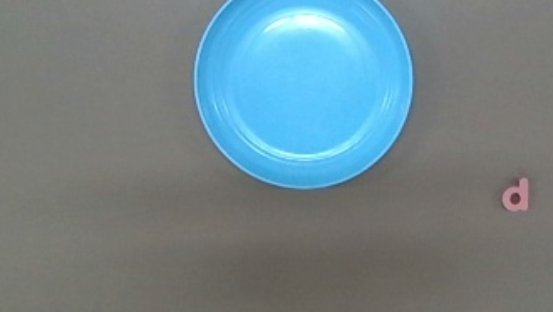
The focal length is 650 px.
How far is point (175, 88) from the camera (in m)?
0.612
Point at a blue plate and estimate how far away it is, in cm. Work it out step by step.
Position in the image: (304, 69)
Opposite edges: (195, 80), (411, 80)
Span in the image = 411 - 195 = 216 px
Physical span ≈ 19.6 cm
Distance = focal length · physical span / span in the image = 650 · 19.6 / 216 = 59.0 cm
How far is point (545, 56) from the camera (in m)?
0.610
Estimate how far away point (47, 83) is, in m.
0.611
